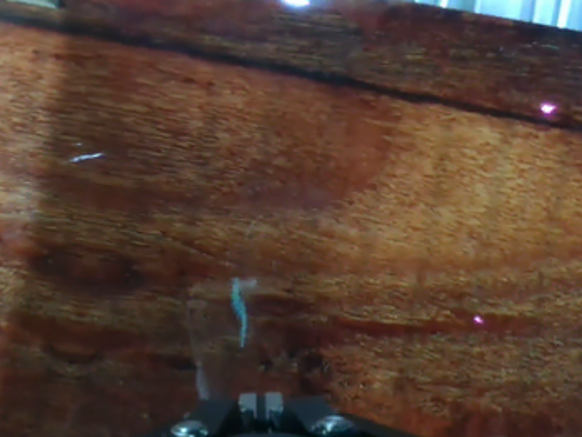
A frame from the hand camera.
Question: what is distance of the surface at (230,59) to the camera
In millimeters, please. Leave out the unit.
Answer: 498

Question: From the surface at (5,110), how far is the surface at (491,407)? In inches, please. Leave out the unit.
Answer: 14.9

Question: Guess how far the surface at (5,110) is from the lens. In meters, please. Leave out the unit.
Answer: 0.498

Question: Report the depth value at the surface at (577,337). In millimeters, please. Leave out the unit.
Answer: 507

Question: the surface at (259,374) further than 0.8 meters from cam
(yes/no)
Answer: no

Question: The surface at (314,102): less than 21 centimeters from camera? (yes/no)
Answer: no

